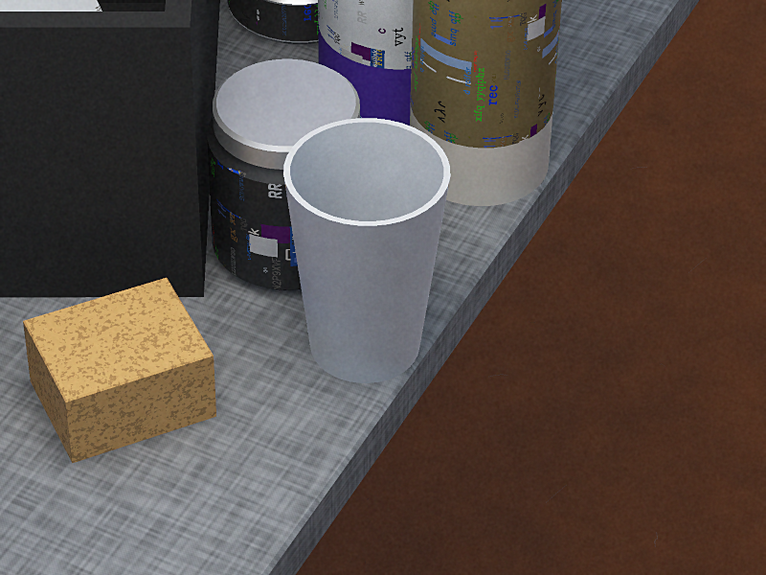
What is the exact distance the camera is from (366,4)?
4.145 ft

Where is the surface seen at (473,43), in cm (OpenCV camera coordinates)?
(4.5, -12.2, 119.5)

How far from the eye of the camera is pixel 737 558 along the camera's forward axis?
2.28 metres

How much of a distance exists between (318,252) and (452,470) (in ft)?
4.16

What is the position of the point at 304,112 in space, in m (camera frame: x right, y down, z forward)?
(-0.039, -0.086, 1.171)

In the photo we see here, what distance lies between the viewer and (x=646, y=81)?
2.82 metres

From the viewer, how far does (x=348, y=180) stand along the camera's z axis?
45.57 inches

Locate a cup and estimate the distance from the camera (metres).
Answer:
(366,260), 1.102 metres

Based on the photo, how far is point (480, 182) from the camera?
1.26 metres

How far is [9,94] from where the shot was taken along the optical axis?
112.2cm

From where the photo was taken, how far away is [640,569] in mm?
2266

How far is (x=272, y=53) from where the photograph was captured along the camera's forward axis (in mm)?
1363

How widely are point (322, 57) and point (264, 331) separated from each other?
196 mm

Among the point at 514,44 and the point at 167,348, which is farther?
the point at 514,44

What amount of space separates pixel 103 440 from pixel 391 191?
0.602ft

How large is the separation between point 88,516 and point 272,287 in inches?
6.67

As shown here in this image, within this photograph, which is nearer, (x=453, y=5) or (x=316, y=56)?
(x=453, y=5)

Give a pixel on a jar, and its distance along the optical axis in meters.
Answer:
(258, 157), 1.157 meters

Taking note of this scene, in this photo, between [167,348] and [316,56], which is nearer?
[167,348]
